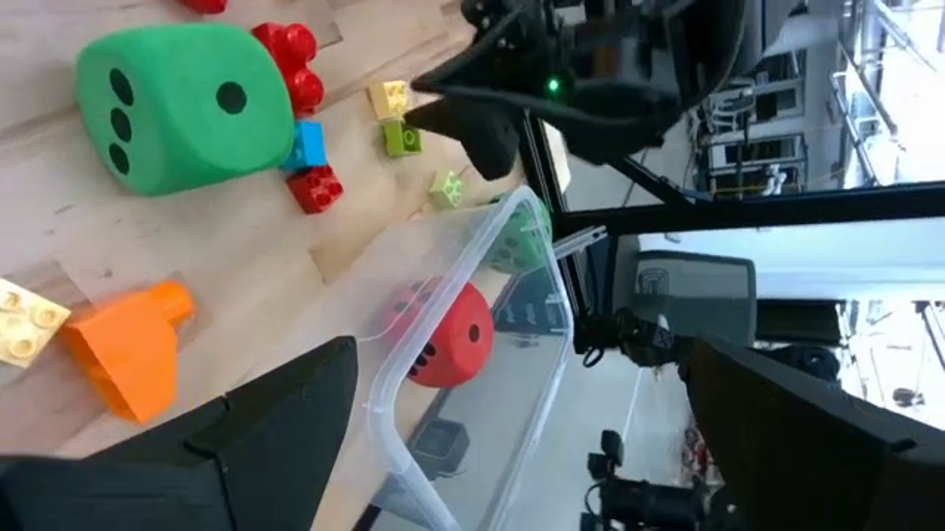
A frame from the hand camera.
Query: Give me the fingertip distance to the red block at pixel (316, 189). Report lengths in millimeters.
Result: 308 mm.
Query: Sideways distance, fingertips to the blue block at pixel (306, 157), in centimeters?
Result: 13.7 cm to the left.
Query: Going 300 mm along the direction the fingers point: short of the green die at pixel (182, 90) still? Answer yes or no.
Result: No.
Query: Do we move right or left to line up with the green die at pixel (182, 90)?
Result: Left.
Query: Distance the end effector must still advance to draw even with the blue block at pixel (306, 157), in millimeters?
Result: 262 mm.
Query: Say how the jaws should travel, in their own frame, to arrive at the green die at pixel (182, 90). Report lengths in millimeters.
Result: 154 mm to the left, 59 mm up, 149 mm forward.
